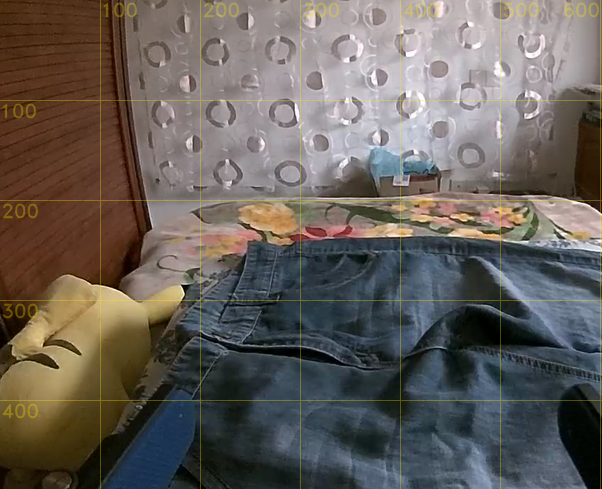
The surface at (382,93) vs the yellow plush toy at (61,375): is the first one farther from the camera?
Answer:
yes
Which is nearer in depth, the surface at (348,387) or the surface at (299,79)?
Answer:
the surface at (348,387)
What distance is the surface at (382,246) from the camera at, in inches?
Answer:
24 inches
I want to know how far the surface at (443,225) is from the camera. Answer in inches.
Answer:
54 inches
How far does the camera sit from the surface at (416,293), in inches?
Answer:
20 inches
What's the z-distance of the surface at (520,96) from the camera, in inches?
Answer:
80 inches
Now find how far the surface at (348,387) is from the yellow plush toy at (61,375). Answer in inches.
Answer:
17 inches
